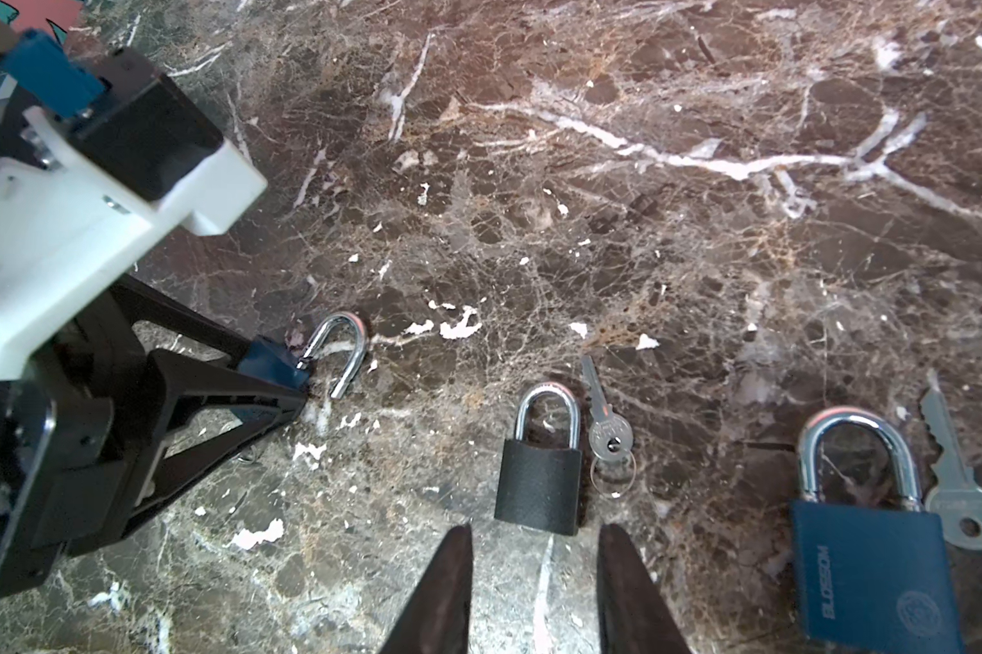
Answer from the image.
Would it be false to say the black padlock at column 539, row 481 is to the left of the larger blue padlock at column 875, row 574 from the camera's view?
no
Turn the picture a quarter turn counterclockwise: would the black padlock at column 539, row 481 be above or below the larger blue padlock at column 875, row 574?
below
